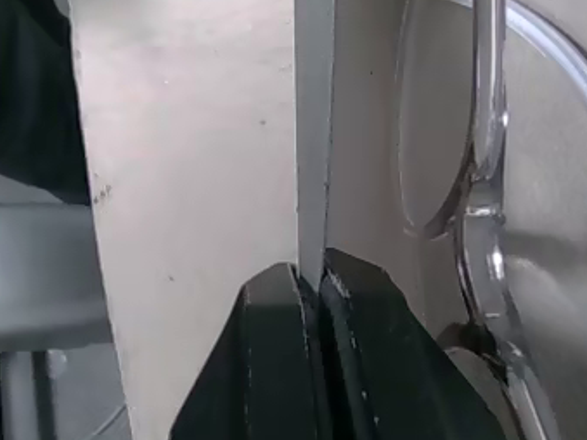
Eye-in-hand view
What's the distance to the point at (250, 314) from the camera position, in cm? Looks like 7.6 centimeters.
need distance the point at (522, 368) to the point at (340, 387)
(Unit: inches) It comes to 2.3 inches.
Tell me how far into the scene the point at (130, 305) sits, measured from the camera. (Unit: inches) The camera is 6.5 inches from the point at (130, 305).
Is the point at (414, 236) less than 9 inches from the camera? Yes.
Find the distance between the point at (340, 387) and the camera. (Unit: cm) It's about 6.8 centimeters away.
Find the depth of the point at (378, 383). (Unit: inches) 2.6 inches.
